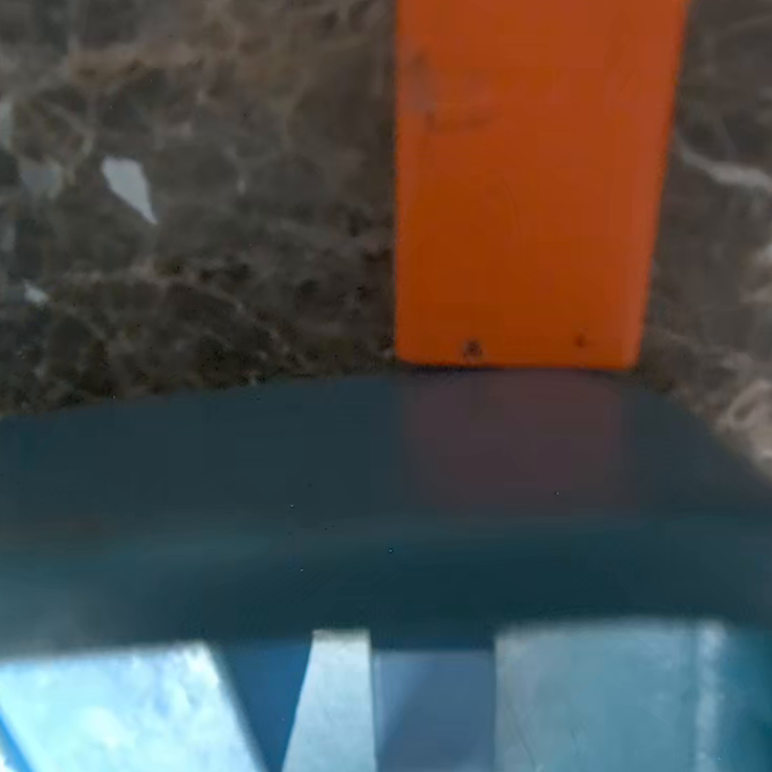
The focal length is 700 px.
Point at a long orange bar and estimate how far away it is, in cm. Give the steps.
Pixel: (541, 72)
Edge pixels: (395, 83), (675, 85)
Apparent size = sqrt((675 - 395)**2 + (85 - 83)**2) = 280 px
Actual size ~ 2.9 cm
Depth = focal length * actual size / apparent size = 700 * 2.9 / 280 = 7.2 cm
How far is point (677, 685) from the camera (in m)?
0.117
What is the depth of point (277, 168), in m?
0.090
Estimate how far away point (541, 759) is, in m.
0.124
